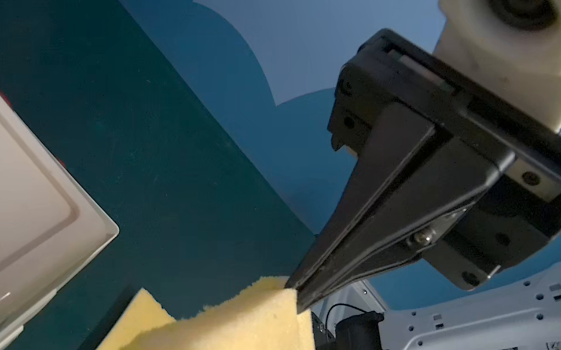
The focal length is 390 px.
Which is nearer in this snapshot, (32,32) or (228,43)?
(32,32)

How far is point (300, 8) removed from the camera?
2.080 ft

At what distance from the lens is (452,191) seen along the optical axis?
0.152 meters

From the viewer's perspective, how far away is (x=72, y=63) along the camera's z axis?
501 mm

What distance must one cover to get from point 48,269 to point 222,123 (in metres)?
0.593

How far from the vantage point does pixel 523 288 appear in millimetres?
443

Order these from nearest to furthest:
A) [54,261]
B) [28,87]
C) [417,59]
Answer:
[54,261] < [417,59] < [28,87]

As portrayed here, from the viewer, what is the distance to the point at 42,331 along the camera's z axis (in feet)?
1.034

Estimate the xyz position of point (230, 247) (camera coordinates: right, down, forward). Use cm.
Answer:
(-7.8, 10.3, 56.1)

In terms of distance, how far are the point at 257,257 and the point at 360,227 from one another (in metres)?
0.464

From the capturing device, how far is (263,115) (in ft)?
2.327

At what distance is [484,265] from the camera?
0.181 m

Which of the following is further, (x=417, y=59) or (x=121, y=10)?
(x=121, y=10)

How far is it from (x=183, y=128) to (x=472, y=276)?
499 millimetres

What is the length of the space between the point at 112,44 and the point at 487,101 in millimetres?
549

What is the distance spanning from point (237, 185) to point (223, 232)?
0.102m

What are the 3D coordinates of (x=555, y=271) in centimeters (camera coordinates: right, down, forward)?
(27.0, 9.6, 44.0)

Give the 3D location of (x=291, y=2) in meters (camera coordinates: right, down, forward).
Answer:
(0.007, -0.231, 0.634)

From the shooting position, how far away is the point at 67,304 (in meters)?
0.345

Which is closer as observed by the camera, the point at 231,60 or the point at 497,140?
the point at 497,140

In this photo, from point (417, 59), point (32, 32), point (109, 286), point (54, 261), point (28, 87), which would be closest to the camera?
point (54, 261)

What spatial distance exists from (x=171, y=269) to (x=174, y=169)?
147mm

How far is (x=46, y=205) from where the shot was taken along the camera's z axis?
0.159 m
